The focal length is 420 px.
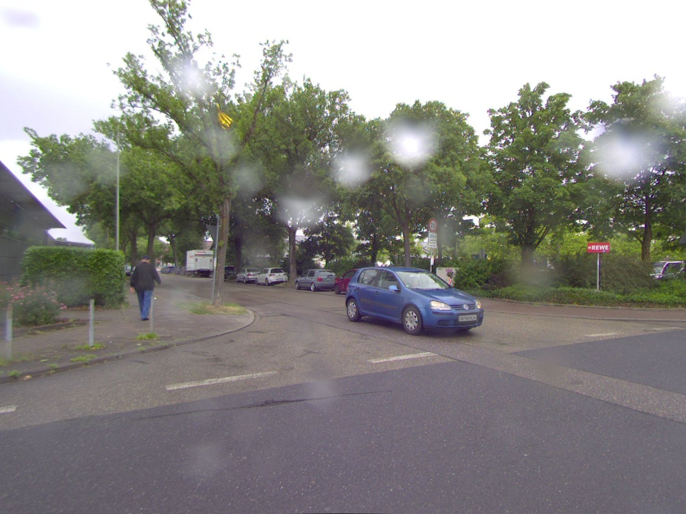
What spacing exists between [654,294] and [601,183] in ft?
16.5

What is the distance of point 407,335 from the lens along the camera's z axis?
8.87 metres

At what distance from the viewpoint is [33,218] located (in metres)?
34.2

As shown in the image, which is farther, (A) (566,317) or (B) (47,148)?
(B) (47,148)

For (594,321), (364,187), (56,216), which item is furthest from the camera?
(56,216)

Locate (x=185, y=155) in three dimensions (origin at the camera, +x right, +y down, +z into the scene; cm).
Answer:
(-599, -369, 1603)

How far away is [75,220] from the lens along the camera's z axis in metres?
28.6

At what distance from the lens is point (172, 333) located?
8.69 meters

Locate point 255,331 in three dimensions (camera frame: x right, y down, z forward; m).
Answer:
(-1.97, 1.60, 9.48)

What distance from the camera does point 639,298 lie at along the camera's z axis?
55.0 ft

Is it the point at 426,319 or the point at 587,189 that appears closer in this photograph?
the point at 426,319

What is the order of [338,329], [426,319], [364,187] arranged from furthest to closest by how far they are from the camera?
[364,187], [338,329], [426,319]

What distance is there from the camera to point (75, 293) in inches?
507

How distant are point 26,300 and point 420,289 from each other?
8.66m

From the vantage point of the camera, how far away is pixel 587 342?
8.15 meters

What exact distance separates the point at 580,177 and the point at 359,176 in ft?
34.7

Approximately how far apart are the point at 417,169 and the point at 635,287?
1058 cm

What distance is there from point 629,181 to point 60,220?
43.5 meters

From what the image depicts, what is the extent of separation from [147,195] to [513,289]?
21788mm

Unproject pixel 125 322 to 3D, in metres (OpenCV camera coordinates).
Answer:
(-5.14, 1.49, 9.99)

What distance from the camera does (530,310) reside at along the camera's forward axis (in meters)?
14.9

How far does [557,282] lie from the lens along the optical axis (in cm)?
2008

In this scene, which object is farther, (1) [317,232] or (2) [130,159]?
(1) [317,232]
